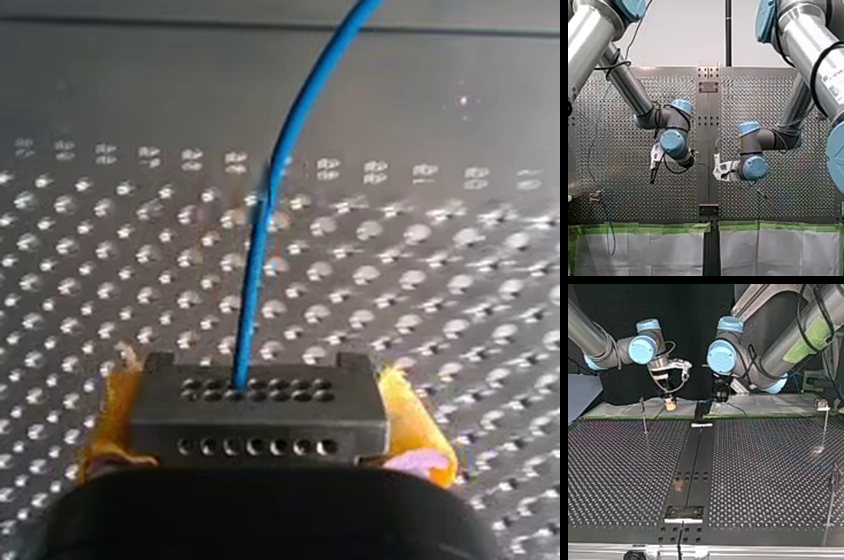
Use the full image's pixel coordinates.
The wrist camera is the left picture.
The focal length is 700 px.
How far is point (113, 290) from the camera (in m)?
0.33
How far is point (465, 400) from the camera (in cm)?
31.3
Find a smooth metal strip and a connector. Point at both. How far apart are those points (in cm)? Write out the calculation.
Smooth metal strip: pixel (451, 80), depth ≈ 27.8 cm
Connector: pixel (257, 405), depth ≈ 11.4 cm
Gap across the image ≈ 13.1 cm
Depth gap = 27.8 − 11.4 = 16.4 cm
Distance = √(gap across the image² + depth gap²) = √(13.1² + 16.4²) = 21.0 cm
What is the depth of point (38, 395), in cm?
36.2
